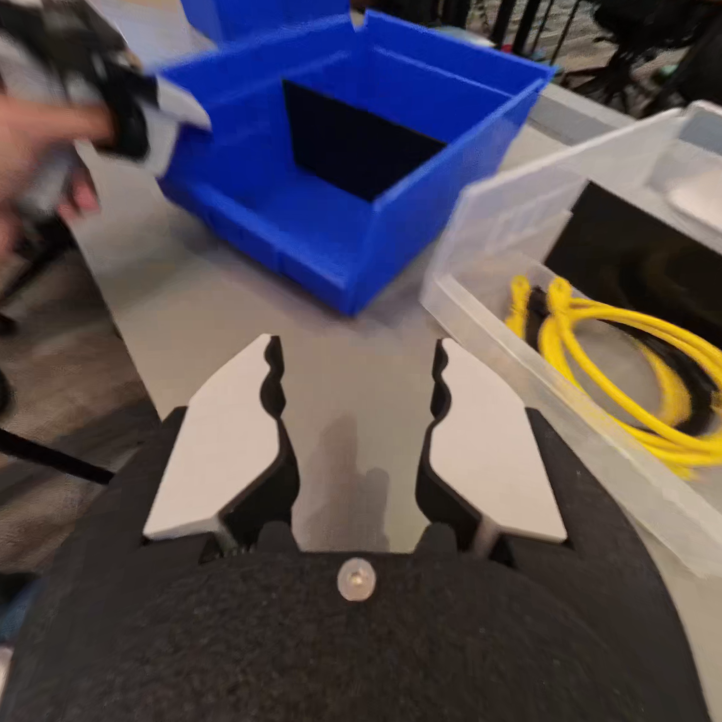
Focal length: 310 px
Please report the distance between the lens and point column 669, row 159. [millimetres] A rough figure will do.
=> 289
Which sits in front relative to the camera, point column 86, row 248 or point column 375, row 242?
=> point column 375, row 242
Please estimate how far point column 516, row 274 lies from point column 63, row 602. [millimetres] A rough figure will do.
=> 319
